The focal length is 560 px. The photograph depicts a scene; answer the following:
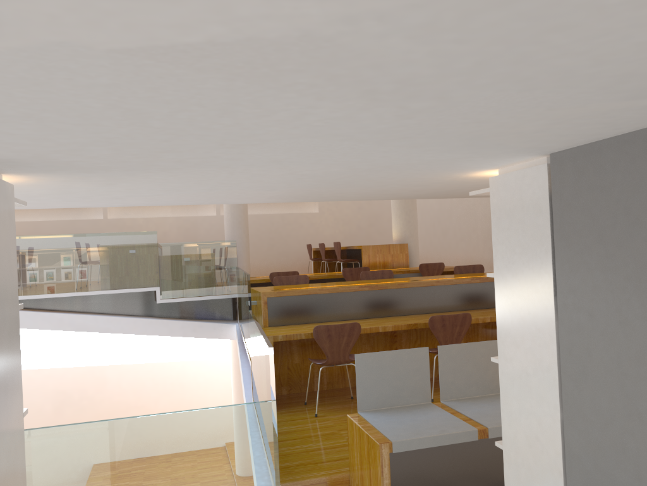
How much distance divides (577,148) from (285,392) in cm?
385

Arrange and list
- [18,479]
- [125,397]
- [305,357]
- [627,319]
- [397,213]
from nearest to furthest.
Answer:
[627,319]
[18,479]
[305,357]
[397,213]
[125,397]

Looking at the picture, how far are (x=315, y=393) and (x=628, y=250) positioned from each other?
380cm

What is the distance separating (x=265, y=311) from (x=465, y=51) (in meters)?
4.35

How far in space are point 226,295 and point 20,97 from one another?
23.7 ft

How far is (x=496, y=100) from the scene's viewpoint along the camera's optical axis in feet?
3.53

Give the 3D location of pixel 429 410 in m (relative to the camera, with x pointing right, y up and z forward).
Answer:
(0.60, -0.94, 3.16)

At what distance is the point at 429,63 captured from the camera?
2.75 ft

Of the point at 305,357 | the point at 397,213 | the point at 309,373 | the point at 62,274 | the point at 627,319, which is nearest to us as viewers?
the point at 627,319

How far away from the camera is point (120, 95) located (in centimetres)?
93

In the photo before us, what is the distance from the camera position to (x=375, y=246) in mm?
8643

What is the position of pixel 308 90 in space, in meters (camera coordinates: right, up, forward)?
(-0.03, 0.26, 0.95)

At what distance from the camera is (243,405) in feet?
9.58

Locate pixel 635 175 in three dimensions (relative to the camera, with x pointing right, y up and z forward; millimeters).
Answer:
(820, 177, 1470)

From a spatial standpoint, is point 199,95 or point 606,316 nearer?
point 199,95

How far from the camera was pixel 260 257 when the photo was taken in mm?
11844

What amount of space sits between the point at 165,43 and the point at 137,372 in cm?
1137

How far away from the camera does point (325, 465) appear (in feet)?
10.9

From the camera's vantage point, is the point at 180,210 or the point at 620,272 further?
the point at 180,210

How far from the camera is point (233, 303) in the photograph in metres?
8.28

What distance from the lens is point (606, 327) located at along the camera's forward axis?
1.59 metres

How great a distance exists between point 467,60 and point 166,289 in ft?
24.1

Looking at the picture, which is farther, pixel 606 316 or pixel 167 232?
pixel 167 232
